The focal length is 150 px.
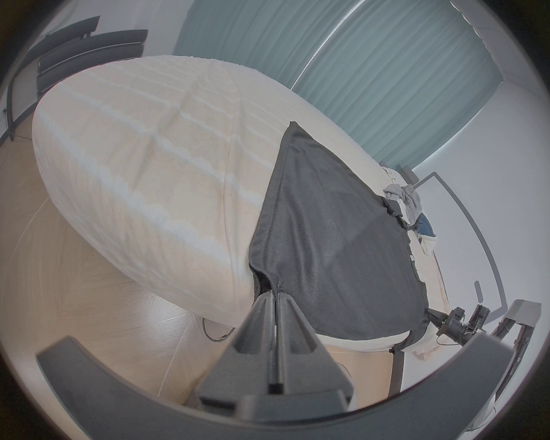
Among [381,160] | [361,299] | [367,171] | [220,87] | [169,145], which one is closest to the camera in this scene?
[169,145]

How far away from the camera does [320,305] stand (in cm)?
13.3

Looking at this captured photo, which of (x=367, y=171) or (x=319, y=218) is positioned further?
(x=367, y=171)

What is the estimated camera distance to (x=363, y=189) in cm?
37.6

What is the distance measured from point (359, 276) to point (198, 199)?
0.217 meters

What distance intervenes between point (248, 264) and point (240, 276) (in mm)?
13

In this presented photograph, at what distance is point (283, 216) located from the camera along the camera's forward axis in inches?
6.63

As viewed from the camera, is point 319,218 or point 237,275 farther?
point 319,218

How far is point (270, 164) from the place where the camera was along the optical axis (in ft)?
0.721

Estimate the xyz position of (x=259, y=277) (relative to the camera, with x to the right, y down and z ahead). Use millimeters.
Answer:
(-12, 48, 120)

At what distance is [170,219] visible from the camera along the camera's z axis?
0.372ft

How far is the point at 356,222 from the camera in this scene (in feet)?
0.806

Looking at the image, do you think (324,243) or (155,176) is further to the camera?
(324,243)

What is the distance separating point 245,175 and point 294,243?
101 millimetres

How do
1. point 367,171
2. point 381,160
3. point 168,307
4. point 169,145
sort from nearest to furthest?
point 169,145
point 168,307
point 367,171
point 381,160

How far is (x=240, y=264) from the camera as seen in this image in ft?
0.416

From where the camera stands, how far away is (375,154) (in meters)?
1.466

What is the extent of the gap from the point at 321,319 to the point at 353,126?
1812 mm

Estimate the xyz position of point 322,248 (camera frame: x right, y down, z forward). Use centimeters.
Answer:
(5.6, 3.3, 16.6)

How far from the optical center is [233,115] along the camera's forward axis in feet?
0.794

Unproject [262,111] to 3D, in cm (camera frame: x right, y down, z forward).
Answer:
(-2.9, -28.2, 33.2)

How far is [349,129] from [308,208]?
1695 mm

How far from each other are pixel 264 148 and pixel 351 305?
26.2cm
